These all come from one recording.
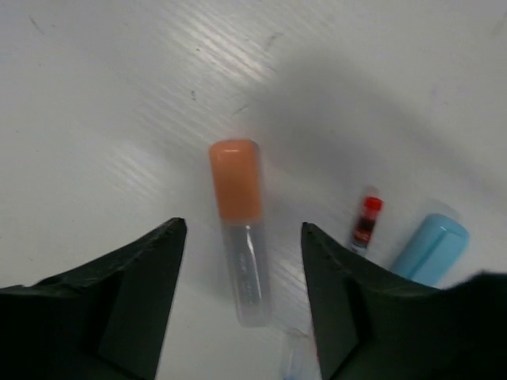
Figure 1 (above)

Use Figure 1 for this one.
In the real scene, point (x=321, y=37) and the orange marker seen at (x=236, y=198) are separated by 92 mm, point to point.
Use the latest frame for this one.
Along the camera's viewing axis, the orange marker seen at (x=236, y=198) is 166 mm out.
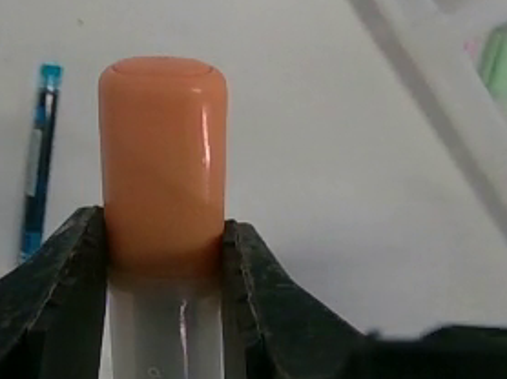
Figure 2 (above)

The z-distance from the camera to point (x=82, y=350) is 116 mm.
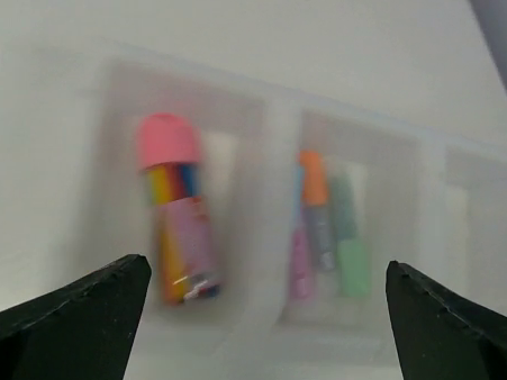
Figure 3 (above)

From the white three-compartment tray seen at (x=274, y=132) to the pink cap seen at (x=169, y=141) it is 72 mm.
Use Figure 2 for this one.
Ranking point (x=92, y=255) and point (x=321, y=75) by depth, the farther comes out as point (x=321, y=75).
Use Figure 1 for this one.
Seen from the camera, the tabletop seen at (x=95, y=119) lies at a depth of 174 mm.
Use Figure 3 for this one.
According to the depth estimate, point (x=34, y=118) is 318 mm from the camera.
